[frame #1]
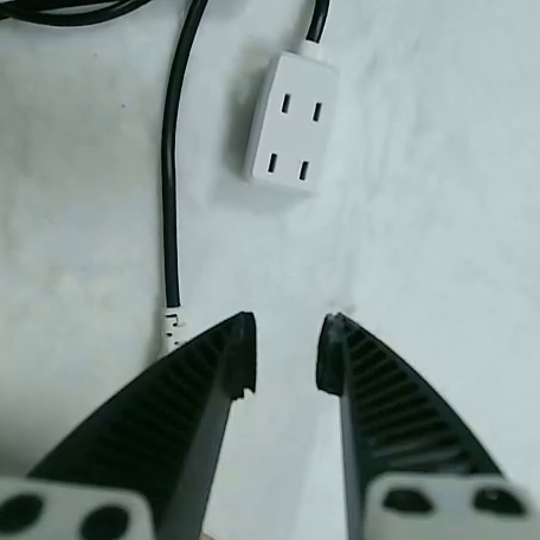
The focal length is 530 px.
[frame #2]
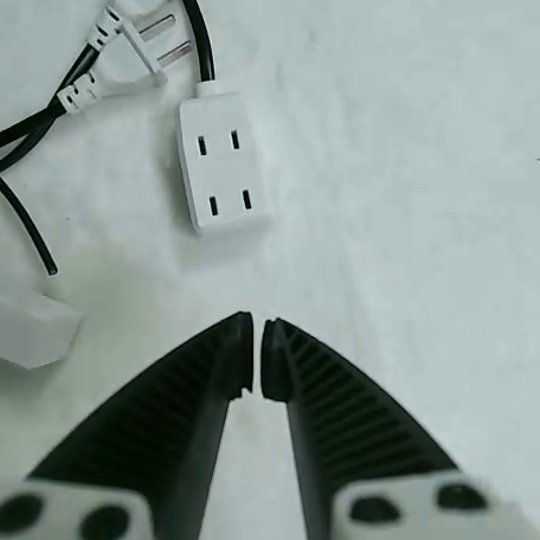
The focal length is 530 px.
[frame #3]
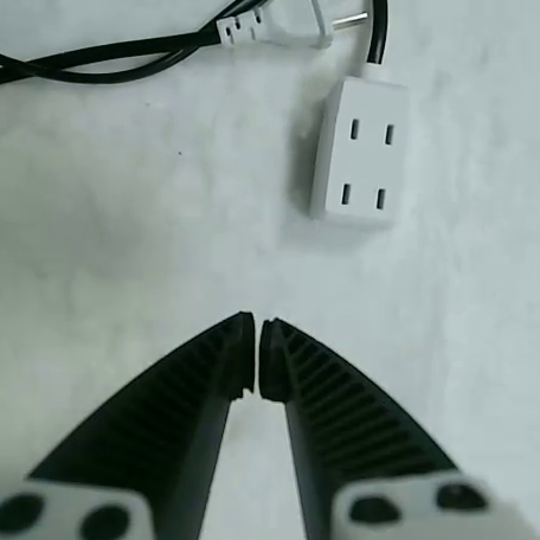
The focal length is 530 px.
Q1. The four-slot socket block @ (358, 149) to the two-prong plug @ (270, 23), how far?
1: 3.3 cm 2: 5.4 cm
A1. 2

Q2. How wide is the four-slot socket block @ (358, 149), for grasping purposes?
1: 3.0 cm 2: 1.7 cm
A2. 1

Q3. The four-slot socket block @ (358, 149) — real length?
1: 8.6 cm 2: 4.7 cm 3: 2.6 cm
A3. 2

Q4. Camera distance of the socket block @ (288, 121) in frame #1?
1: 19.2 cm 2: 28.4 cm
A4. 1

